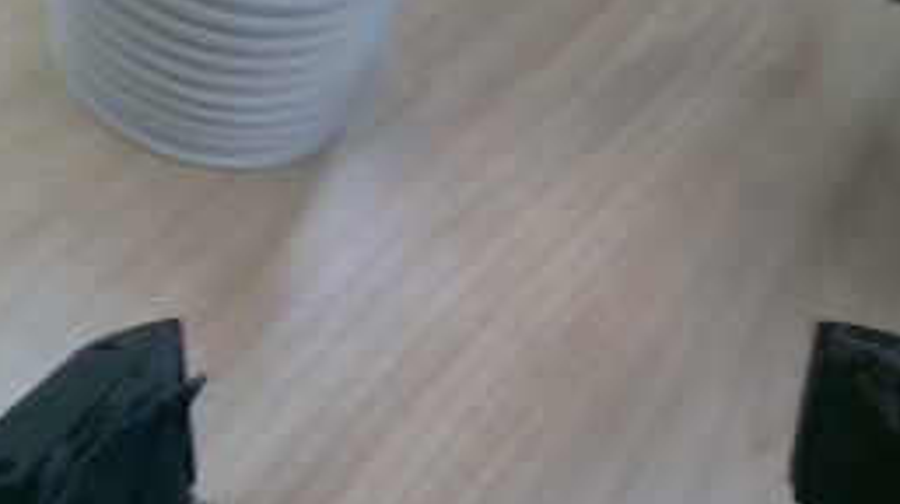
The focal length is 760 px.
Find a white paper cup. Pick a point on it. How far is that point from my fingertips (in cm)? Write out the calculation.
Where the fingertips would meet: at (481, 401), depth ≈ 11.4 cm
White paper cup: at (218, 26), depth ≈ 13.5 cm
Ahead = object depth - fingertip depth = 13.5 - 11.4 = 2.1 cm
Right of the fingertips ≈ -4.5 cm
Down from the fingertips ≈ -6.5 cm
Straight-line distance = sqrt(ahead^2 + right^2 + down^2) = sqrt(2.1^2 + (-4.5)^2 + (-6.5)^2) = 8.2 cm
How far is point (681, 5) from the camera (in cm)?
25.3
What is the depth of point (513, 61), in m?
0.217
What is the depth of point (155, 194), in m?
0.165
